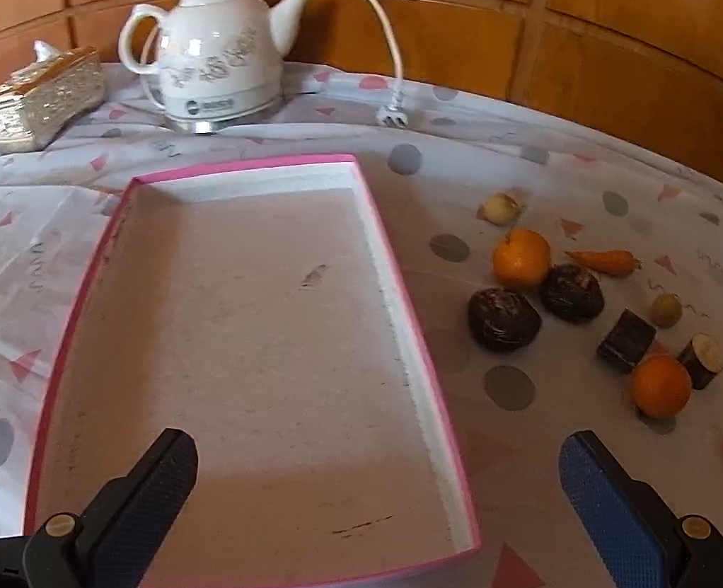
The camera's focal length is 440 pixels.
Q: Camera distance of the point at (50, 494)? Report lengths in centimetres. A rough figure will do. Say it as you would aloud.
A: Fifteen centimetres.
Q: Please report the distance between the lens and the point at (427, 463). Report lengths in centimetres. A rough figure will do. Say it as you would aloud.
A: Nineteen centimetres.
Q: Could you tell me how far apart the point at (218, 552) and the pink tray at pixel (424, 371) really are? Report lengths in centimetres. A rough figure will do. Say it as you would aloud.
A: Twelve centimetres.
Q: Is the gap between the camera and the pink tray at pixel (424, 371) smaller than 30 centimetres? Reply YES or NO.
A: YES.
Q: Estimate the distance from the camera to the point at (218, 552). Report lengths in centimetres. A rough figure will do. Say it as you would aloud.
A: Fifteen centimetres.
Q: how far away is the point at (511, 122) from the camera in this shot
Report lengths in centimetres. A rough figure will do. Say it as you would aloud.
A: Forty-eight centimetres.
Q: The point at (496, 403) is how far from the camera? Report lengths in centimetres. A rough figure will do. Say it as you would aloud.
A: Twenty-two centimetres.
